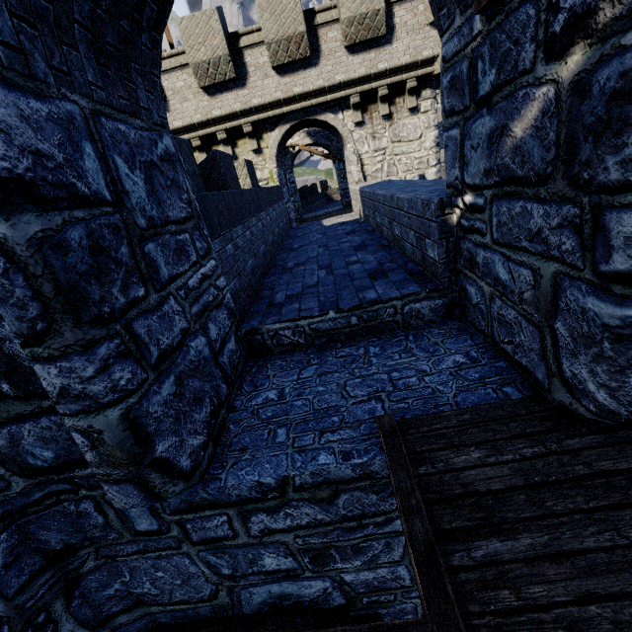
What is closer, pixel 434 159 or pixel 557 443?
pixel 557 443

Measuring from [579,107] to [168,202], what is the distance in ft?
9.88

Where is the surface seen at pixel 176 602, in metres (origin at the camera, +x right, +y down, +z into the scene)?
(-1.39, 2.85, 3.14)

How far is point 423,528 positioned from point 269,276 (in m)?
5.19

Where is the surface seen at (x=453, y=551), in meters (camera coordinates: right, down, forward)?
(0.74, 1.27, 1.71)

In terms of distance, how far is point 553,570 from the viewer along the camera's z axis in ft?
5.05

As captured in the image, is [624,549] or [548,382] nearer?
[624,549]

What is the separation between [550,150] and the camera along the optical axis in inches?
74.7

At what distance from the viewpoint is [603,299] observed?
1761 mm

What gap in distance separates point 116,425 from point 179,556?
5.76ft

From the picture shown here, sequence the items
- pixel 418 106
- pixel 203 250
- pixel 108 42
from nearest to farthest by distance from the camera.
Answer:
pixel 108 42 → pixel 203 250 → pixel 418 106

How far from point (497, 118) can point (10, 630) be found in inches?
210

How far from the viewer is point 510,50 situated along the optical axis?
2062 millimetres

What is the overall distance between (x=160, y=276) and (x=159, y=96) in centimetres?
198

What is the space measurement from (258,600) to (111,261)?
343 centimetres

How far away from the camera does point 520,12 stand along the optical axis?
74.7 inches

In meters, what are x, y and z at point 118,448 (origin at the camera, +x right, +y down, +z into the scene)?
(-1.25, 0.84, 1.99)

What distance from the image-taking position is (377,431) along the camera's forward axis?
2.64 meters

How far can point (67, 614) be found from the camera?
2781 millimetres

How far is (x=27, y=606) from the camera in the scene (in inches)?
99.9

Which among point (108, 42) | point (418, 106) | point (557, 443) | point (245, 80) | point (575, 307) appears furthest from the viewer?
point (418, 106)

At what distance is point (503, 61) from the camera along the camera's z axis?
7.06 feet
